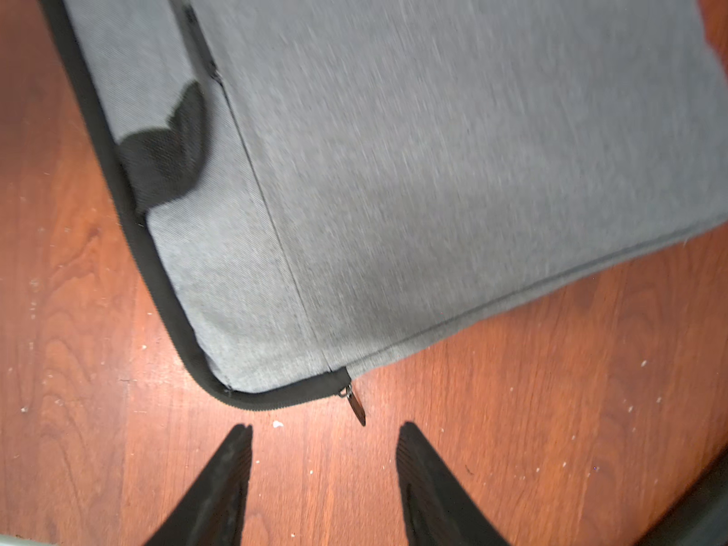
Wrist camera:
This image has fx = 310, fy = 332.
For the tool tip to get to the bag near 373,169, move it 19 millimeters to the right, 62 millimeters up and 97 millimeters forward.
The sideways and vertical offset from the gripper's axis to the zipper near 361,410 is 16 millimeters to the right and 70 millimeters down.
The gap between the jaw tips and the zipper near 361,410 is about 102 millimeters.
